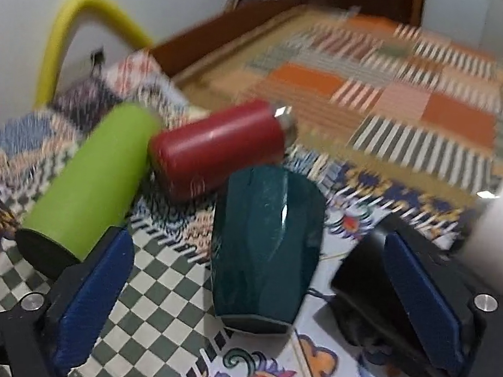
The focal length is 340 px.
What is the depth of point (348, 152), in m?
0.596
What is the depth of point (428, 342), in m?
0.069
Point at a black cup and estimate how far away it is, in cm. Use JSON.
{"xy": [361, 273], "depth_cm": 16.1}
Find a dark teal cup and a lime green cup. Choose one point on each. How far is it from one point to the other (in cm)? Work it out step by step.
Dark teal cup: at (266, 248), depth: about 16.9 cm
Lime green cup: at (92, 183), depth: about 21.6 cm
Difference across the image: about 12.2 cm
Depth difference = 21.6 - 16.9 = 4.7 cm
Distance = sqrt(difference across the image^2 + depth difference^2) = sqrt(12.2^2 + 4.7^2) = 13.1 cm
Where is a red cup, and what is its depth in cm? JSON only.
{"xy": [221, 152], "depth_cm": 25.9}
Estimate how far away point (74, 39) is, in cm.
110.5
